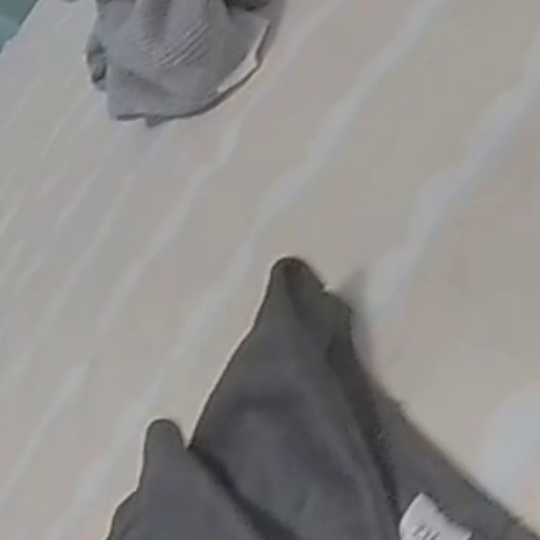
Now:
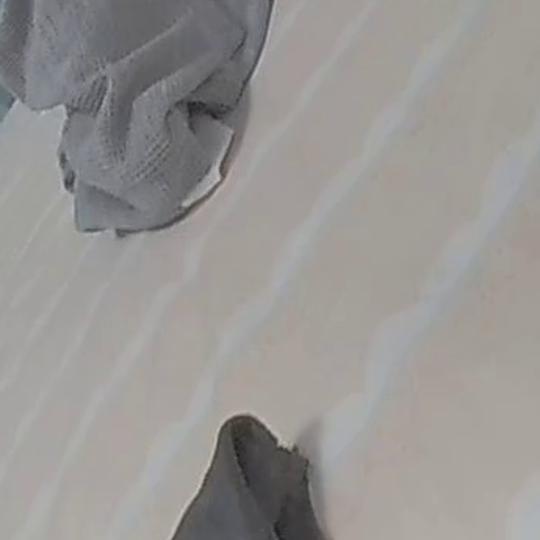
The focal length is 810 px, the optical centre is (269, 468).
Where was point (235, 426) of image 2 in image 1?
[284, 267]
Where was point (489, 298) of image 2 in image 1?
[532, 152]
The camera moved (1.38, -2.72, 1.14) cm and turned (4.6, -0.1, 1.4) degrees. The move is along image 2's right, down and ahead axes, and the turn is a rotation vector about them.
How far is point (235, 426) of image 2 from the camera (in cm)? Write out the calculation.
In image 1: (284, 267)
Lens distortion: small
Without the rotation = (284, 267) rotated by (-4.6, 0.1, -1.4) degrees = (281, 335)
Shift in y = 335 - 426 = -91 px
Pixels from centre = 335 - 468 = -133 px
Depth = (focal length · move down - pixels from centre · move ahead) / shift = (810 · (-2.72) - (-133) · 1.14) / (-91) = (-2203.2 - (-151.62)) / (-91) = -2051.58 / (-91) = 22.5 cm
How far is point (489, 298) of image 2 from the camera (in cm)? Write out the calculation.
In image 1: (532, 152)
Lens distortion: too large to triangulate
Depth by eye ≈ 20.0 cm
